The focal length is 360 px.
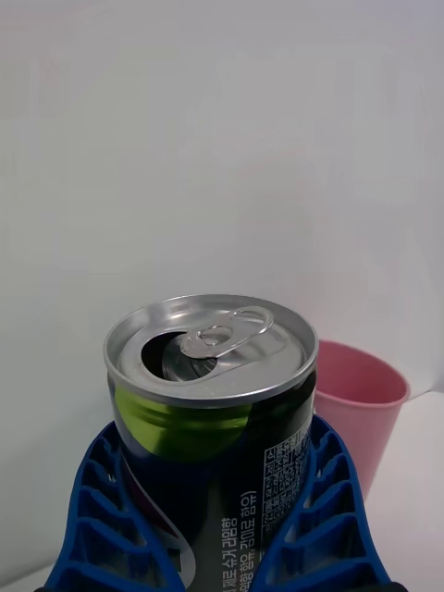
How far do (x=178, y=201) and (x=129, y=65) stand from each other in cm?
11.5

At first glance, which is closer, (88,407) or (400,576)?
(88,407)

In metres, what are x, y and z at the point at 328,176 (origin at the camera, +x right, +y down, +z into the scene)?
(0.137, -0.154, 0.457)

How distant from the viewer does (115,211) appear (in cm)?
31.5

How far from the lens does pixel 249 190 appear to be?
39.1 centimetres

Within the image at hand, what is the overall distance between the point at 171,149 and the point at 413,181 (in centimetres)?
41.9

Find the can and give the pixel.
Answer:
[217,425]

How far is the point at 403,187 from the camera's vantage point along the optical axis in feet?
1.818

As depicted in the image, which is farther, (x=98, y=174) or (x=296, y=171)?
(x=296, y=171)

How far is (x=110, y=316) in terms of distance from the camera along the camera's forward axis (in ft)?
1.124

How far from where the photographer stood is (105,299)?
0.335 meters

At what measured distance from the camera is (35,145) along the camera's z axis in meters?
0.266

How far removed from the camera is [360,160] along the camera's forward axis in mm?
483

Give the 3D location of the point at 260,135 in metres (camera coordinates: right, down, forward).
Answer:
(0.042, -0.170, 0.378)

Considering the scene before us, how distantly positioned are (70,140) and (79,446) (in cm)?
28.8

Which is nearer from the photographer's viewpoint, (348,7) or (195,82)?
(195,82)

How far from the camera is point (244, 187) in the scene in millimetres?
386

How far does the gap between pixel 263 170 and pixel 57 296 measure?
24.5 cm
